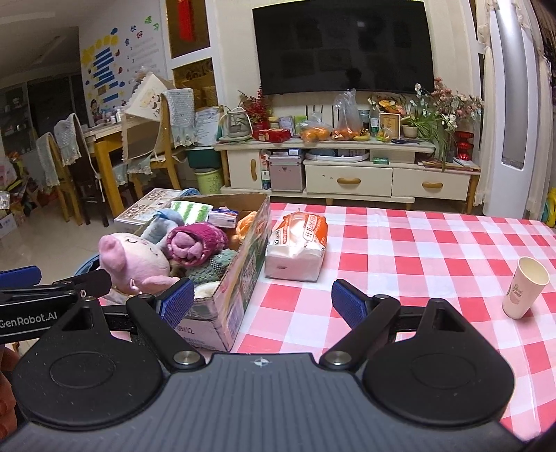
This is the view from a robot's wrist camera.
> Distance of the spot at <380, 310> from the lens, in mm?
78
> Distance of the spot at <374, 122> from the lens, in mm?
1422
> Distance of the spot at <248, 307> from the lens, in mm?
391
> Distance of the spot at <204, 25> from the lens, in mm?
1559
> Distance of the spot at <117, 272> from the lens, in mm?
309
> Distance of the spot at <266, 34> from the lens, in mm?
1436
